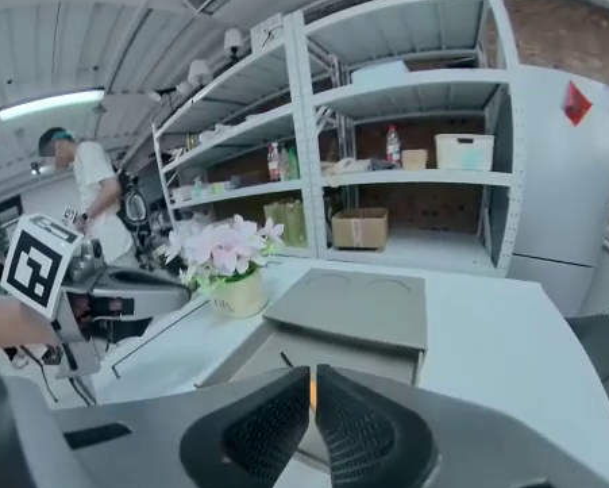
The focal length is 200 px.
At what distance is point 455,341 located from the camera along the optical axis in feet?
0.804

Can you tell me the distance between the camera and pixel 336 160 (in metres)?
1.610

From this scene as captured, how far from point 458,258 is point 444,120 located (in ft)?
3.087

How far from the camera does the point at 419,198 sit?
4.558 ft

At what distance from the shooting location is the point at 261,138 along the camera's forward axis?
5.362 ft

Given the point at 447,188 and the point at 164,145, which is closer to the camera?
the point at 447,188

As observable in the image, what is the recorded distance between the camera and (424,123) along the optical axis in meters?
1.189

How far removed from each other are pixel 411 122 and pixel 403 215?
0.683 metres

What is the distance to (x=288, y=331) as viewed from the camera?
1.051ft

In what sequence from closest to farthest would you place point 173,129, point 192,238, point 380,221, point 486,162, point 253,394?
point 253,394 → point 192,238 → point 486,162 → point 380,221 → point 173,129

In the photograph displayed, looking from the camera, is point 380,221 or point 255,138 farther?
point 255,138

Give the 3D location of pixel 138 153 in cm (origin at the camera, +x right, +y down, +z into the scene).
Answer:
(-336.3, -191.7, 340.5)

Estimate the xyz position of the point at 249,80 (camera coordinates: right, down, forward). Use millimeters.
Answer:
(-417, -1234, 1320)

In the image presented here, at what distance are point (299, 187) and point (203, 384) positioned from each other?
109.2 centimetres

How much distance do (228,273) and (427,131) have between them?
1536 mm

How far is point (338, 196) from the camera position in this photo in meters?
1.575

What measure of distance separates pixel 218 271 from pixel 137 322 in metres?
0.151

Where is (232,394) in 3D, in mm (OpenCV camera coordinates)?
(-30, 61, 69)

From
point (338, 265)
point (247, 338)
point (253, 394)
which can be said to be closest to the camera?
point (253, 394)

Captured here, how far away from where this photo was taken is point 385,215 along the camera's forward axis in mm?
1079

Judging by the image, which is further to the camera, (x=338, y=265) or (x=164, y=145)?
(x=164, y=145)

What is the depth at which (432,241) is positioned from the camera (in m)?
1.166

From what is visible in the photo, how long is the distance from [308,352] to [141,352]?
32.7 centimetres
